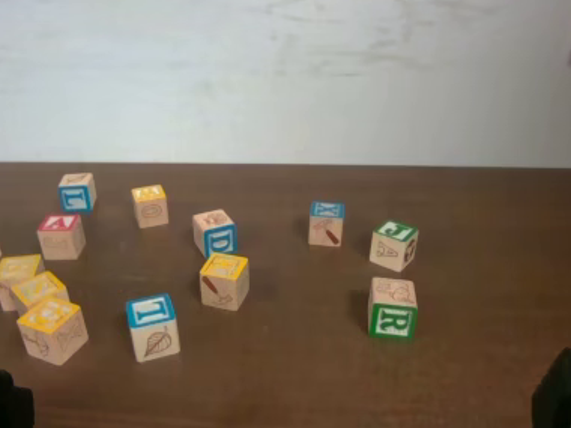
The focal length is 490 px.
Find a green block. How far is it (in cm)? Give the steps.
Pixel: (392, 320)
Edge pixels: (371, 319), (416, 324)
Apparent span = sqrt((416 - 371)^2 + (324 - 319)^2) = 45 px
True span: about 3.1 cm
Distance from the camera = focal length * true span / apparent span = 490 * 3.1 / 45 = 33.8 cm
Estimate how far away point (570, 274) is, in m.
0.418
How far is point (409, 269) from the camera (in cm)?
42.3
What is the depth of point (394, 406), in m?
0.297
